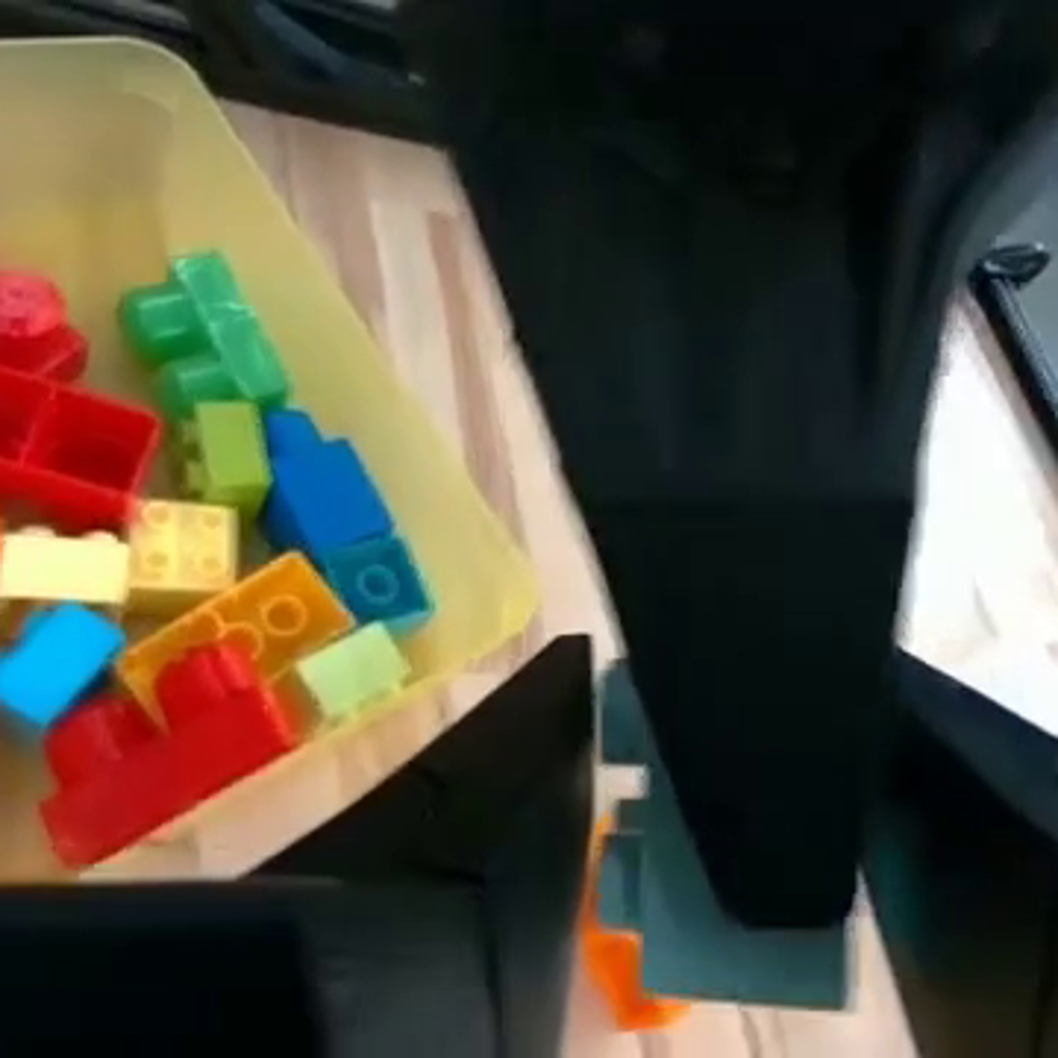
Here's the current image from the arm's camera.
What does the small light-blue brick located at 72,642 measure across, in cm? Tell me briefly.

About 2.3 cm, judging by the image.

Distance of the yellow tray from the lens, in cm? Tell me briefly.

About 35.6 cm from the camera.

